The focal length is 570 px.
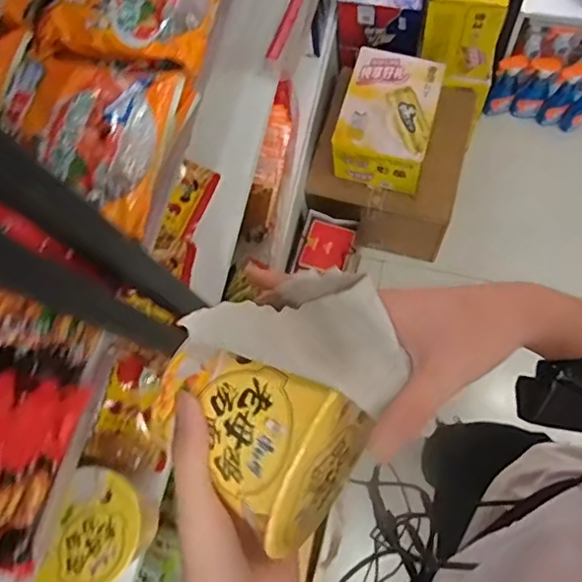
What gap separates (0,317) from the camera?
18.74 inches

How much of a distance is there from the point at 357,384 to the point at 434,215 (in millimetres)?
1116

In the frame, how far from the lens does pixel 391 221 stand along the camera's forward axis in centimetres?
136.5

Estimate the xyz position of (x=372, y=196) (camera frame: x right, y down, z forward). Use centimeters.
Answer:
(20.2, -23.5, 136.0)

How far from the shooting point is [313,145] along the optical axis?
1357 millimetres

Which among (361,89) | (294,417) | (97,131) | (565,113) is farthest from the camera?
(565,113)

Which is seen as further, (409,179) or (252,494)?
(409,179)

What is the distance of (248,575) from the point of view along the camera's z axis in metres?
0.347

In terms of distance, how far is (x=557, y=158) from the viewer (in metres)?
1.786

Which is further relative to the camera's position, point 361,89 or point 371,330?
point 361,89

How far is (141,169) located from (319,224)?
0.871m

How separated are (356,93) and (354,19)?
0.257 meters

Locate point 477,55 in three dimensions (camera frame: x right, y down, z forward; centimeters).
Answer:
(46.9, -59.2, 131.8)

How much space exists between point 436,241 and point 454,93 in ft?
1.330

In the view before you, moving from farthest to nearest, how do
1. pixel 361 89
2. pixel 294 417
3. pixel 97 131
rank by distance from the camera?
pixel 361 89 > pixel 97 131 > pixel 294 417

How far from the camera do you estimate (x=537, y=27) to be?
1372mm

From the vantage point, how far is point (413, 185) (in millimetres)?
1275

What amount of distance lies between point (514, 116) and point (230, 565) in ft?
5.705

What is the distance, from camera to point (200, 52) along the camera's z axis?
59.0 cm

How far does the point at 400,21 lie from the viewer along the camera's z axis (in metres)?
1.305

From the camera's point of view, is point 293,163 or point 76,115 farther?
point 293,163

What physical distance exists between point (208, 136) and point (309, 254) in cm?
53.2

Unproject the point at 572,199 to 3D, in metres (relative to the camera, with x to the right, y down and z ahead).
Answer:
(0.978, -0.317, 1.841)
